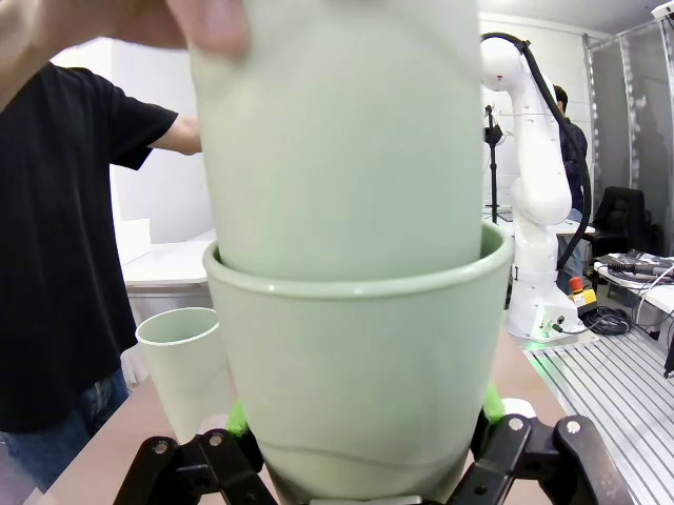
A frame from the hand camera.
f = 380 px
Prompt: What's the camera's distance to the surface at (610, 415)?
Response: 0.536 metres from the camera.

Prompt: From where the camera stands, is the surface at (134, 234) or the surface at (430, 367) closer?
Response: Going with the surface at (430, 367).

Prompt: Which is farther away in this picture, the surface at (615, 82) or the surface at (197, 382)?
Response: Probably the surface at (615, 82).

